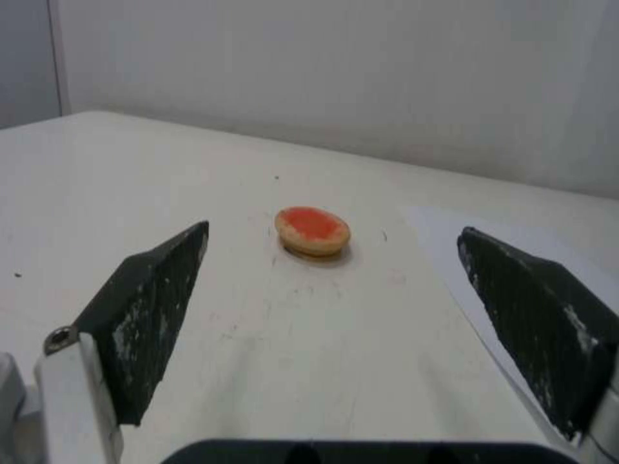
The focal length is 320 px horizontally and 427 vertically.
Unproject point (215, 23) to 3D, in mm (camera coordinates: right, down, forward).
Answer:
(-173, -288, 574)

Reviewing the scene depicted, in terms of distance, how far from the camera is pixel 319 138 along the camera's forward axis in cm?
62.1

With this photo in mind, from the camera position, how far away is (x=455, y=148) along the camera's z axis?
603 mm

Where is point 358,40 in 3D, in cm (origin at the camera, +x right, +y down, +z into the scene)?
(8.5, -25.4, 55.4)

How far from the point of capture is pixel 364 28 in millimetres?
546

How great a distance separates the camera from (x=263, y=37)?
580mm

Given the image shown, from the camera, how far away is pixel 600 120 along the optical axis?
58.9 cm

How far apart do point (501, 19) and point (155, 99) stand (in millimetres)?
649

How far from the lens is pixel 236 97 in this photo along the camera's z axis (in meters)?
0.61

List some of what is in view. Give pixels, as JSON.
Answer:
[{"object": "disc", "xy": [313, 231]}]

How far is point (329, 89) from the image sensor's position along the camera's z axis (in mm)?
586

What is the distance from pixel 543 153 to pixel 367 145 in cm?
34.3

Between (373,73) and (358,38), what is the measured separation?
0.172 feet

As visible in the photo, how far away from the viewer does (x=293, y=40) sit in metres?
0.57

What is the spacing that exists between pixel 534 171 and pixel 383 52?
352 millimetres
